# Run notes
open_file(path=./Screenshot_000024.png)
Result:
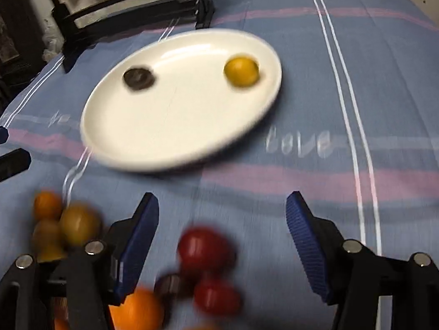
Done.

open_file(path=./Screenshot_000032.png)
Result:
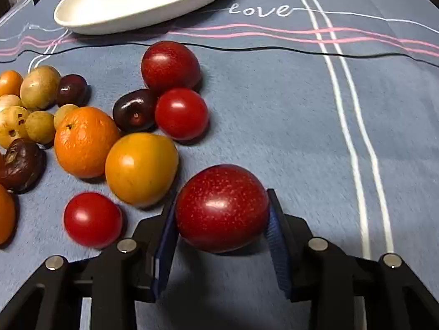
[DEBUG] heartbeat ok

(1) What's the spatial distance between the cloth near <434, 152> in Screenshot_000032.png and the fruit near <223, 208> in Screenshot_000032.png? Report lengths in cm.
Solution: 14.8
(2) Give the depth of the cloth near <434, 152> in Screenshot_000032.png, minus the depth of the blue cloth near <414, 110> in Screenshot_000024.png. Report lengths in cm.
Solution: -8.9
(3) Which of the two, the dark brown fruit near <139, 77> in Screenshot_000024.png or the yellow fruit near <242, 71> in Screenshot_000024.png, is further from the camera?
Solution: dark brown fruit
